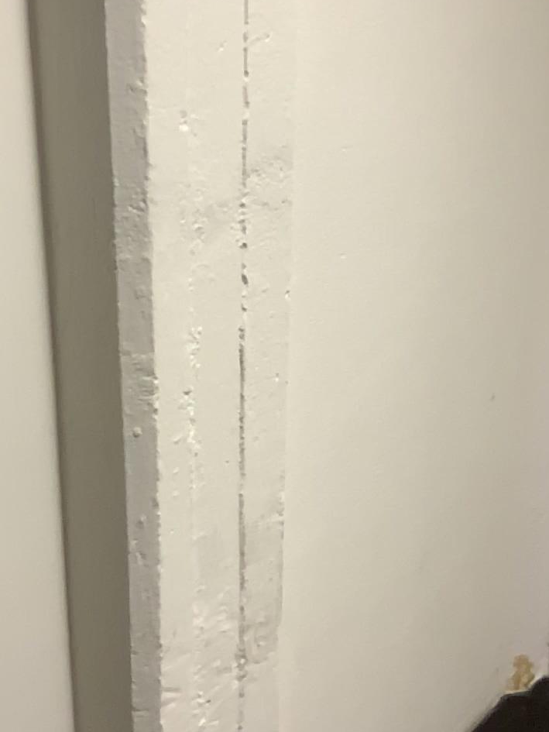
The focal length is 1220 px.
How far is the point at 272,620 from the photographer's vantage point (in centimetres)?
152

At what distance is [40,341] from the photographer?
1206 mm

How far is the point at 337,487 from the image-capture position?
1541 millimetres

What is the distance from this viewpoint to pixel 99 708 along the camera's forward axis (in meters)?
1.38

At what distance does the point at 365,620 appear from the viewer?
1.74 m

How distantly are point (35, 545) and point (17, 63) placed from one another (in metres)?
0.51

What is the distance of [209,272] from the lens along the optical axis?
119 centimetres

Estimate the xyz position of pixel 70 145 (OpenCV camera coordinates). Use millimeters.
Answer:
(-188, -203, 1108)

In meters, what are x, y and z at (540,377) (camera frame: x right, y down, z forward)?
(0.43, 0.02, 2.02)

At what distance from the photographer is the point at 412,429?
1699 mm

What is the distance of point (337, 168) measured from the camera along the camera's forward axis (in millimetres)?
1338

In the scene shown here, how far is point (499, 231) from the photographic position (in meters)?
1.76

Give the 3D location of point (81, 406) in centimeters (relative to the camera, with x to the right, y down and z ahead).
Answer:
(-19, 4, 122)
